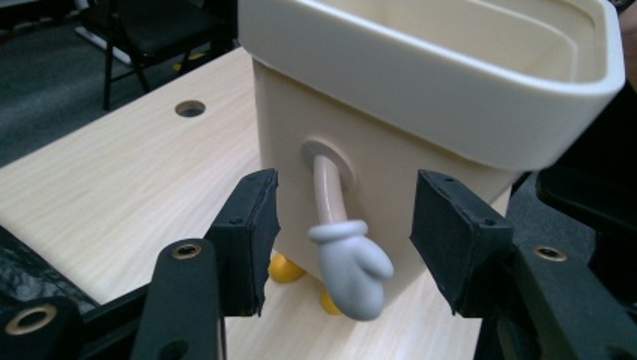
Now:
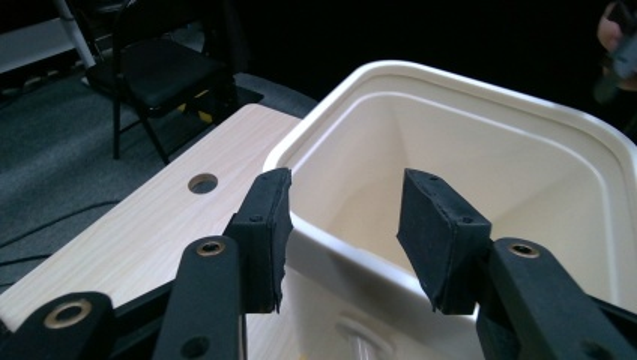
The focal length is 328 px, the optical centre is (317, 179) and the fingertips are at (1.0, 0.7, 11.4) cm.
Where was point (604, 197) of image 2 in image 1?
[574, 59]
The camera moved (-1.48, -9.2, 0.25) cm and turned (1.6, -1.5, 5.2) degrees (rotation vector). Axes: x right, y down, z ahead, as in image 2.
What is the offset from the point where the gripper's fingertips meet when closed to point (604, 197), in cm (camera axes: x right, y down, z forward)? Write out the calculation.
Same point in image 1: (574, 59)
Lens distortion: small
Corrected for the turn = (574, 59) rotated by (-1.6, 1.5, -5.2) degrees = (573, 44)
Disparity in y = 44 - 197 = -153 px
Pixels from centre = 44 - 179 = -135 px
Depth = (focal length · move down - pixels from centre · move ahead) / disparity = (328 · (-9.2) - (-135) · 0.25) / (-153) = (-3017.6 - (-33.75)) / (-153) = -2983.85 / (-153) = 19.5 cm
Right of the camera ≈ 17.3 cm
Down from the camera ≈ 1.0 cm
From the fingertips = (right, down, depth) - fingertips = (17.3, 1.0, 19.5) - (1.0, 0.7, 11.4) = (16.3, 0.3, 8.1) cm
Would closing now pinch that exact spot? no
